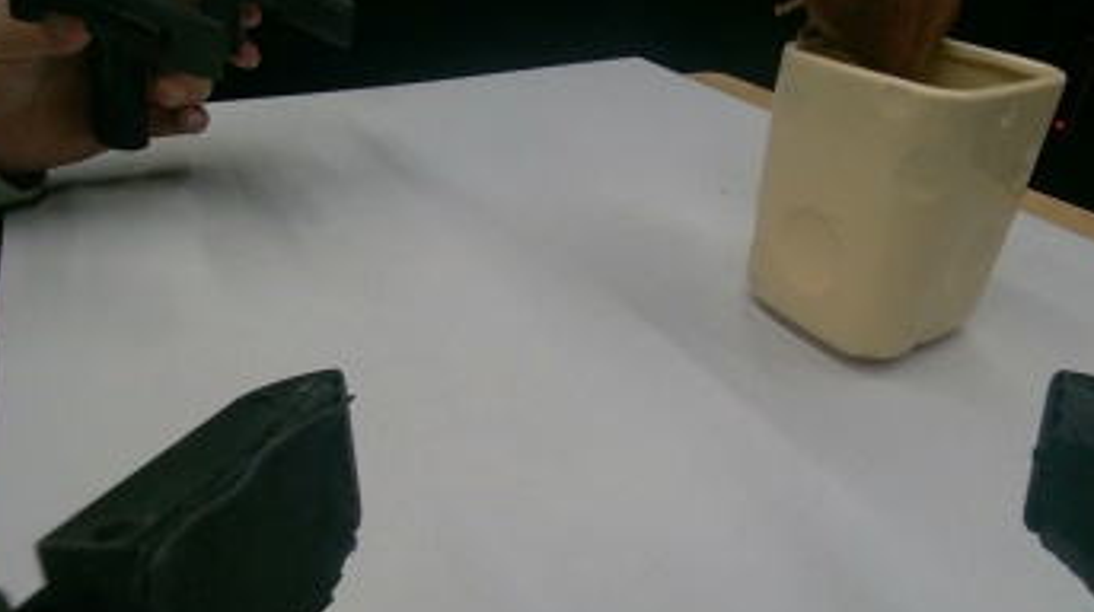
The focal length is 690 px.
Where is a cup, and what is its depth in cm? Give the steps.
Location: (894, 189)
Opposite edges: (865, 357), (920, 85)
Span in the image = sqrt((920 - 865)^2 + (357 - 85)^2) = 278 px
Real span ≈ 10.1 cm
Distance = focal length * real span / span in the image = 690 * 10.1 / 278 = 25.1 cm
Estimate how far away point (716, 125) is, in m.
0.525
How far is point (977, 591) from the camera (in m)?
0.191
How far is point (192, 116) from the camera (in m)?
0.371
